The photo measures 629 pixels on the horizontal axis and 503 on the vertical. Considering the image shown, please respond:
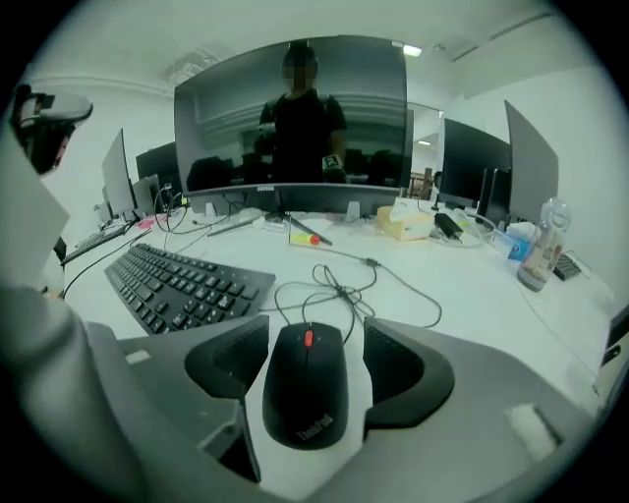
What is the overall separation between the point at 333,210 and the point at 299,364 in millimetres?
437

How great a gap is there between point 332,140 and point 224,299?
32.4 centimetres

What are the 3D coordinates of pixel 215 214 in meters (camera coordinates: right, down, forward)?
(-0.401, -0.130, 0.519)

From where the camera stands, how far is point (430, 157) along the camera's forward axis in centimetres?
217.8

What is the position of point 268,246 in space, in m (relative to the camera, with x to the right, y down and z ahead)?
(-0.098, -0.002, 0.297)

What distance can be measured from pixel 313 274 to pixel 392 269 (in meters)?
0.132

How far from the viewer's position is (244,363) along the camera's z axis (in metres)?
0.061

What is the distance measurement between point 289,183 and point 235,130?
185 mm

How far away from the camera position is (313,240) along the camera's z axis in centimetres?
29.7

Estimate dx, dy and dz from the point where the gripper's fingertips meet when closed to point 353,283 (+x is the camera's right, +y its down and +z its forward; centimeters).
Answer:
(6.0, -0.1, 9.8)

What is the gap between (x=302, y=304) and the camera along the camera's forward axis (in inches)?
6.81

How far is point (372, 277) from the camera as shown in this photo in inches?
8.44

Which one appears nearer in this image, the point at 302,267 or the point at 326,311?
the point at 326,311

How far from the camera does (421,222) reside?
0.305 m

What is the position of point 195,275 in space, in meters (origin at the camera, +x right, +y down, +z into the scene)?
(-0.160, 0.038, 0.162)

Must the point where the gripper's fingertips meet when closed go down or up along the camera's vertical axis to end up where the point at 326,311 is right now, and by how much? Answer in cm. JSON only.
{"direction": "down", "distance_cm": 2.2}

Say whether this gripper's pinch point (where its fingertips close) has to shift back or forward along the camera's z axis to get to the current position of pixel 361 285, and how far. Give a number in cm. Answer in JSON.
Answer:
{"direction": "forward", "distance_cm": 9.4}

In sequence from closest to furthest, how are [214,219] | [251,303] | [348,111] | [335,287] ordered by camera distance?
1. [251,303]
2. [335,287]
3. [348,111]
4. [214,219]

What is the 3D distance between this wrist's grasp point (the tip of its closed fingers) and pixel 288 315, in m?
0.062

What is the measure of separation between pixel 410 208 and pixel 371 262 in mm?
212

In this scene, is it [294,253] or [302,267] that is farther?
[294,253]

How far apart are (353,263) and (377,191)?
0.176 meters

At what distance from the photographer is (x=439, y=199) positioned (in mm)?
588

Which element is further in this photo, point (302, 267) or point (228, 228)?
point (228, 228)

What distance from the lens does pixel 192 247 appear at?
300 millimetres

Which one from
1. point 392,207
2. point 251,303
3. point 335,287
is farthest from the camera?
point 392,207

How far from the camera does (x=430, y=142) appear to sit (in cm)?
204.2
